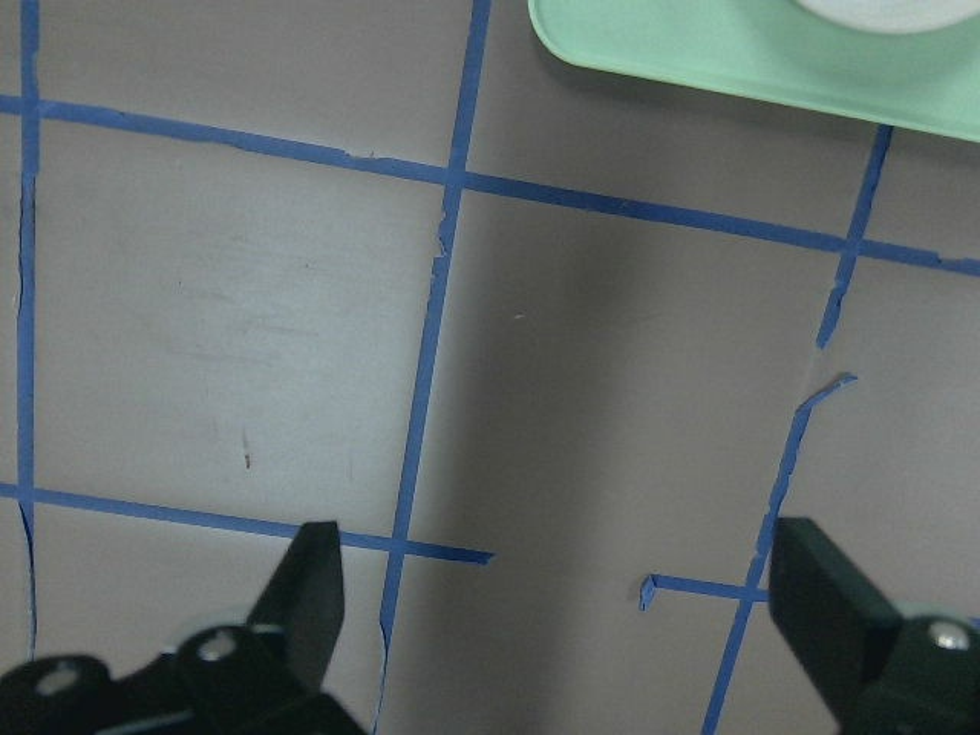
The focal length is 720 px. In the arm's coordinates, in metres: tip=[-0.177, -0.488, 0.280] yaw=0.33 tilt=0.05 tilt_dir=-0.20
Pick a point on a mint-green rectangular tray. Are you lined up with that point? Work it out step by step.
Mint-green rectangular tray: pixel (760, 49)
Where the gripper would land: (511, 323)
Offset right in the image: about 0.137 m
Offset up in the image: about 0.150 m
Image right, in the arm's axes = (cos(yaw), sin(yaw)) = (cos(0.33), sin(0.33)) = (0.946, 0.324)
Image up, in the arm's axes = (-sin(yaw), cos(yaw)) = (-0.324, 0.946)
Move = offset right * image right + offset up * image up = 0.137 * (0.946, 0.324) + 0.150 * (-0.324, 0.946) = (0.081, 0.186) m
Goal = tip + move = (-0.177, -0.488) + (0.081, 0.186) = (-0.096, -0.302) m
Length of the move = sqrt(0.081^2 + 0.186^2) = 0.203 m
Lined up (within 0.02 m)? 0.203 >= 0.02, so no
